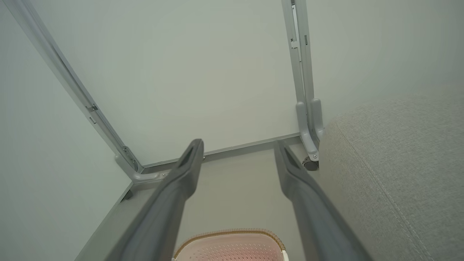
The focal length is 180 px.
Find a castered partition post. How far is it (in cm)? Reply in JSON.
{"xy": [307, 141], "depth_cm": 80.1}
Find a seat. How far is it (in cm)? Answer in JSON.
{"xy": [395, 163], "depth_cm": 27.2}
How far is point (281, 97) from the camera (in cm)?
79.7
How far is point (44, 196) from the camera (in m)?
0.580
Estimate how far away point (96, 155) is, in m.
0.797
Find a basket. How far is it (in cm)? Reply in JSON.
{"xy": [228, 231], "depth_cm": 46.9}
